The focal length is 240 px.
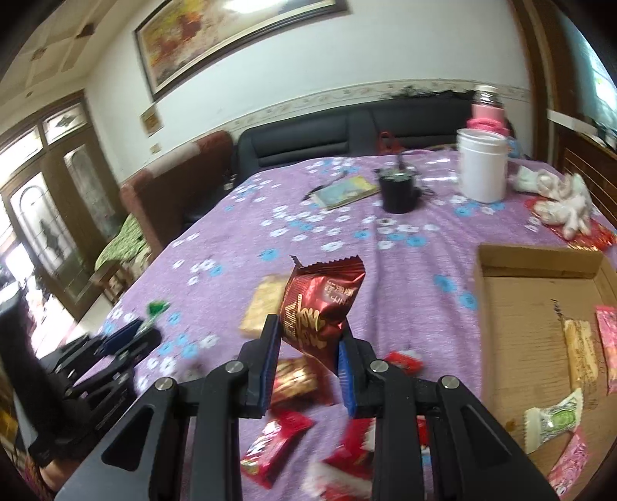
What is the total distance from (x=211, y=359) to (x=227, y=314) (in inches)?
2.43

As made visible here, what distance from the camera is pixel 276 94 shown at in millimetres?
1404

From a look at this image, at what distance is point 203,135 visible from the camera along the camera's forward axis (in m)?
1.75

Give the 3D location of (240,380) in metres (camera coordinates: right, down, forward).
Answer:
(-0.023, 0.043, 0.073)

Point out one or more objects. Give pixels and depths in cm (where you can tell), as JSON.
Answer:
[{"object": "black cup", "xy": [399, 193], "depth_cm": 31.3}, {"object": "open cardboard box", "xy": [536, 262]}, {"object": "white jar", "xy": [484, 170], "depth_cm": 26.2}, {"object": "dark red foil packet", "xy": [322, 305], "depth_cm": 10.1}]

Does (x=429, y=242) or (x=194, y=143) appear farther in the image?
(x=194, y=143)

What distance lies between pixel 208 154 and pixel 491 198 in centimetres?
165.6

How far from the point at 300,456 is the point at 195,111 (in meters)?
2.29

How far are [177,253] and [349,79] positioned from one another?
1.51 m

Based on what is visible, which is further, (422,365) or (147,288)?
(147,288)

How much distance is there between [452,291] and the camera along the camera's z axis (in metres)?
0.20

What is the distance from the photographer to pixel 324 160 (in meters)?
0.59

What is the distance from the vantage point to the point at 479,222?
0.837 feet

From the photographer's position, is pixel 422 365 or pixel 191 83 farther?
pixel 191 83

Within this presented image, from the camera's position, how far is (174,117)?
5.512 ft

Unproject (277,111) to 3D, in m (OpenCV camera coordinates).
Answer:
(-0.218, -1.079, 1.489)

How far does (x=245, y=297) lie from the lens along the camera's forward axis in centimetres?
27.5

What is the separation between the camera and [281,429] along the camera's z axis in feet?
0.44
